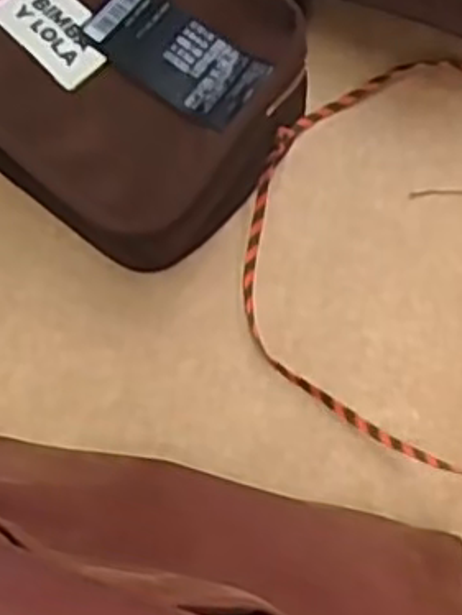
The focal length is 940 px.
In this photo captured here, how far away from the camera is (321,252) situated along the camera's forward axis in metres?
0.417

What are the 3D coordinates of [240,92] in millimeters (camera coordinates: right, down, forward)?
(4, -88, 382)

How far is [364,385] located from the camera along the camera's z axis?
400mm

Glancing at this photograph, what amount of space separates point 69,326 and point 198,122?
10.5cm

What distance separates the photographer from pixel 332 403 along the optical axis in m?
0.397

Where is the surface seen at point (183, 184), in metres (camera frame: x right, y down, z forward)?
(-0.019, -0.048, 0.365)

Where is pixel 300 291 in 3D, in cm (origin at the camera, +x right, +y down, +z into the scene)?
(3.0, -0.7, 41.0)

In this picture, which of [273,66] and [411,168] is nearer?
[273,66]

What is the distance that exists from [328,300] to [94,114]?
0.127 m

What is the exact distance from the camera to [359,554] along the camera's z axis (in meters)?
0.328

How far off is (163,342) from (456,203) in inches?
5.72

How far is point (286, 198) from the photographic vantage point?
42.4cm

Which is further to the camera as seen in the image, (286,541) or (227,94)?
(227,94)

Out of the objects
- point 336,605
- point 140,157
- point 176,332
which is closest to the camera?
point 336,605

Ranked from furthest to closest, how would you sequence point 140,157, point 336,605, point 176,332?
point 176,332 > point 140,157 > point 336,605

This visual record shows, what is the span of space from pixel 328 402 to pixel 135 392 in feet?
0.270

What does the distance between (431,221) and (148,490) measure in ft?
0.579

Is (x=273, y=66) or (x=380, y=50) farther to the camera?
(x=380, y=50)

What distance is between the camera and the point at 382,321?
40.8 cm

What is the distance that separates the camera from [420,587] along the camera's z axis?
0.318m

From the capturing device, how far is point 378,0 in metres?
0.394

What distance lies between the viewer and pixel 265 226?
1.372 ft
